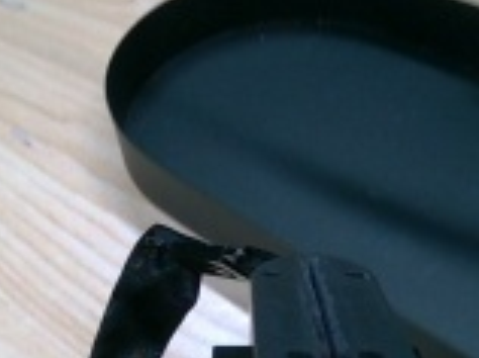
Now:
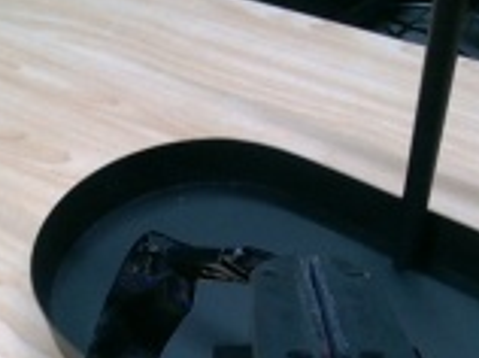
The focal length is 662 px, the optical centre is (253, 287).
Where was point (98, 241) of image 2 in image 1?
[172, 78]
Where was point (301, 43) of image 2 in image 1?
out of view
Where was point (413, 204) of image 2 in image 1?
out of view
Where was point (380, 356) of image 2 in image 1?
on the gripper
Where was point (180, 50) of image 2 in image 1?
out of view
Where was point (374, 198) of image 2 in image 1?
out of view
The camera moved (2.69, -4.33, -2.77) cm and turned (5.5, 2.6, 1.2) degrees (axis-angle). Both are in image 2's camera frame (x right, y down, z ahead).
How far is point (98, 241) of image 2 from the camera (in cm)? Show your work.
In image 1: (172, 78)
Lens distortion: small
Corrected for the turn = (172, 78) rotated by (-5.5, -2.6, -1.2) degrees = (140, 147)
Parallax in y = 147 − 241 = -94 px
Pixels from centre = 147 − 287 = -140 px
Depth = (focal length × move down − pixels from centre × move ahead) / parallax = (662 × (-4.33) − (-140) × (-2.77)) / (-94) = (-2866.46 − 387.8) / (-94) = -3254.26 / (-94) = 34.6 cm
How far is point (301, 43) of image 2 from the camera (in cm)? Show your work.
In image 1: out of view, so can't triangulate
Estimated depth ≈ 48.8 cm
